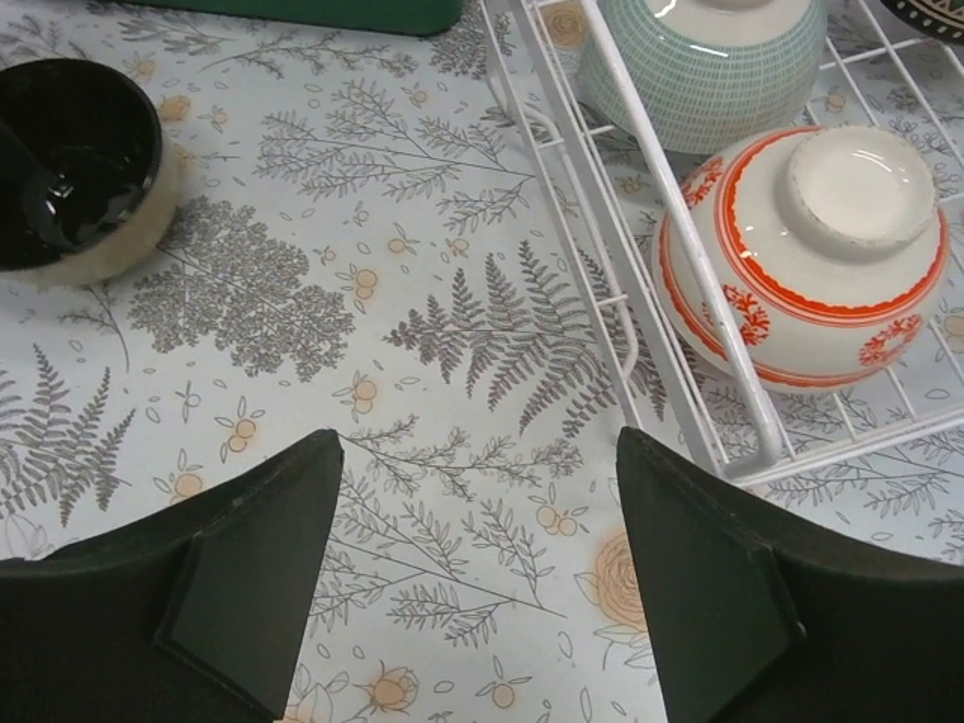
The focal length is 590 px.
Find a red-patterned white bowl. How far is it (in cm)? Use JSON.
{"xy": [821, 222], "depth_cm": 19.1}
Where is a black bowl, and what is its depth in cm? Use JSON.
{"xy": [85, 119], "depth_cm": 29.8}
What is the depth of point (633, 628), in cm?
25.4
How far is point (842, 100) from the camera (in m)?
0.330
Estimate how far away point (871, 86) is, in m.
0.331
